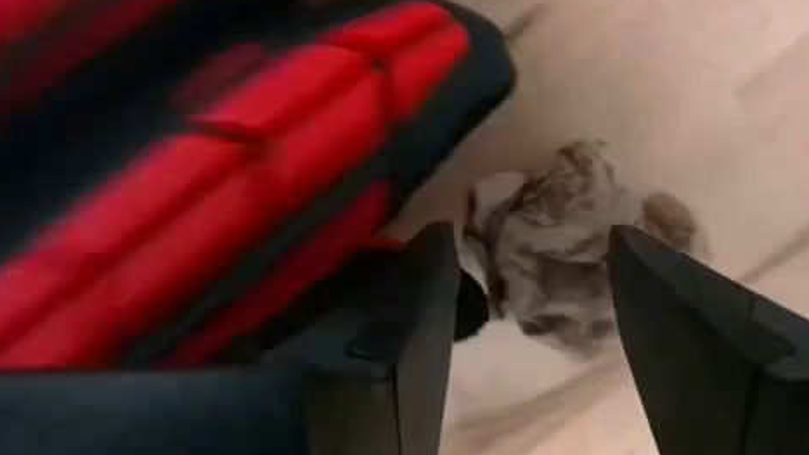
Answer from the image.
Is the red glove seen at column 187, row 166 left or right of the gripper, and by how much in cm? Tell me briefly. From here, 4.3 centimetres left.
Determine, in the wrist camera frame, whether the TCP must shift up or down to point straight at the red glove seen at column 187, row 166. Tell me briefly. Up in the wrist-cam view.
